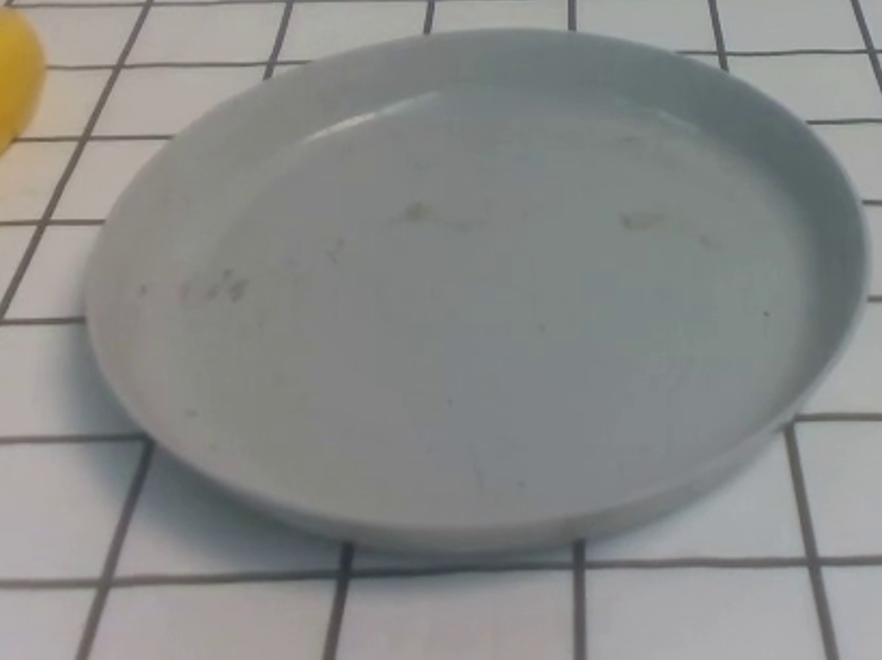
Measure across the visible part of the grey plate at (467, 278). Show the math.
Actual size ≈ 18.8 cm
Edges: (93, 352), (864, 233)
Size in the image = √((864 − 93)² + (352 − 233)²) = 780 px
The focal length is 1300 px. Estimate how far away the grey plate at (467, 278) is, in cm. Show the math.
Distance = focal length × actual size ÷ size in the image = 1300 × 18.8 ÷ 780 = 31.3 cm
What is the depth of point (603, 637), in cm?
26.4
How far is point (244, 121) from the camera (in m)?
0.369
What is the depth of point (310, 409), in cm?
30.7
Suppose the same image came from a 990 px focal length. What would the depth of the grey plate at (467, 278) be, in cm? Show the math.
Distance = focal length × actual size ÷ size in the image = 990 × 18.8 ÷ 780 = 23.9 cm
